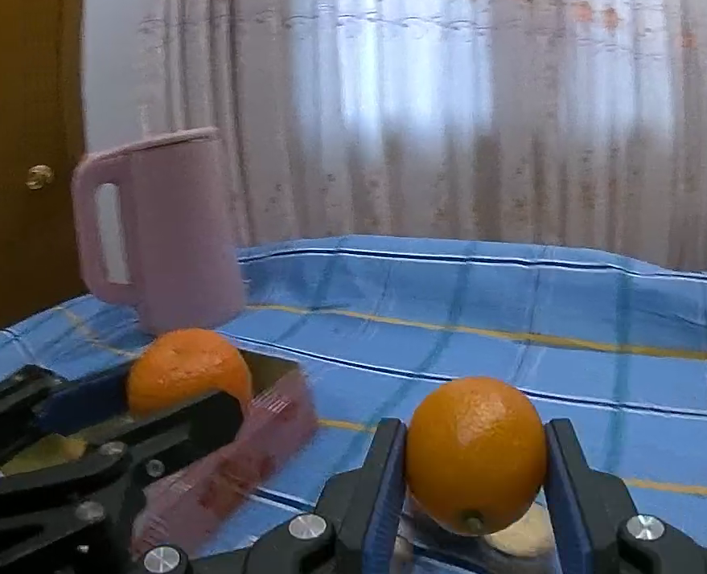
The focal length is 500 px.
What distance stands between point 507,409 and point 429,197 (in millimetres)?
1314

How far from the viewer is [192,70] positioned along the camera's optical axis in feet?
3.28

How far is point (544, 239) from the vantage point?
4.997 ft

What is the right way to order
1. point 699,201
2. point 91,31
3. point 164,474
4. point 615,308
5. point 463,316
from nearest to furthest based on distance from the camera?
1. point 164,474
2. point 615,308
3. point 463,316
4. point 91,31
5. point 699,201

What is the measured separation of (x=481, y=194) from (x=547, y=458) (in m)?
1.45

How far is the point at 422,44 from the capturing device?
4.086 feet

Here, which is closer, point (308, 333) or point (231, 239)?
point (308, 333)

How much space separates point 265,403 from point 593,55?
174.5cm

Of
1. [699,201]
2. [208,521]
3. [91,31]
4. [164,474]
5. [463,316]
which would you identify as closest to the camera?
[164,474]

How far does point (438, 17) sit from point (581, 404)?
4.116 feet

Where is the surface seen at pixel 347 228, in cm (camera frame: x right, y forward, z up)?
(-1.8, 125.4, 14.7)

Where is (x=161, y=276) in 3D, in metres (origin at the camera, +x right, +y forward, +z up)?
(-0.214, 0.516, 0.013)

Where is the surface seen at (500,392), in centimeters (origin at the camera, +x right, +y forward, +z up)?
(3.4, 10.9, -2.5)

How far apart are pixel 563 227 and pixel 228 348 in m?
1.63

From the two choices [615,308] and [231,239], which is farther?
[231,239]

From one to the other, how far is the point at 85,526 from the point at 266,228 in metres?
1.14

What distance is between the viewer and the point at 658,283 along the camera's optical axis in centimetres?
36.1

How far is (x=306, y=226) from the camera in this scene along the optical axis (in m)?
1.25

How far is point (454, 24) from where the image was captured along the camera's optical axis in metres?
1.27

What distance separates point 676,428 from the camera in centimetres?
25.6

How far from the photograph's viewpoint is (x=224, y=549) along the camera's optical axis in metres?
0.23

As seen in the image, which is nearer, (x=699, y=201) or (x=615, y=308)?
(x=615, y=308)

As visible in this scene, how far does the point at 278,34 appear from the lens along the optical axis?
1.08 meters
